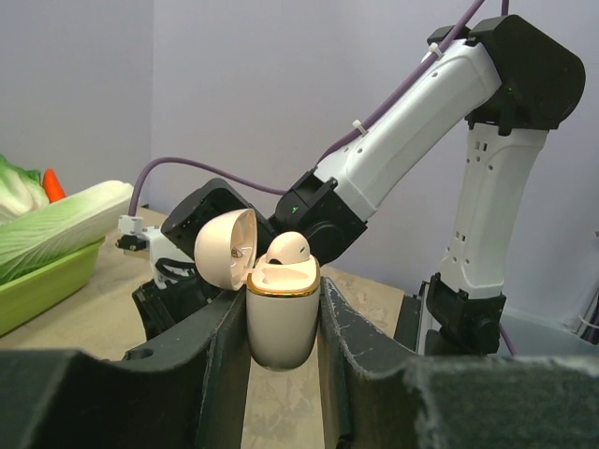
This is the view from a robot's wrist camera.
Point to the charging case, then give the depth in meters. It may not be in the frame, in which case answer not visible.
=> (x=280, y=322), 0.10 m
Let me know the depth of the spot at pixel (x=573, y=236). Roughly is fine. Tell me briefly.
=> It's about 0.66 m away.
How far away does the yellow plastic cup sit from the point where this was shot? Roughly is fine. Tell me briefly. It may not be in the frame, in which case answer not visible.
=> not visible
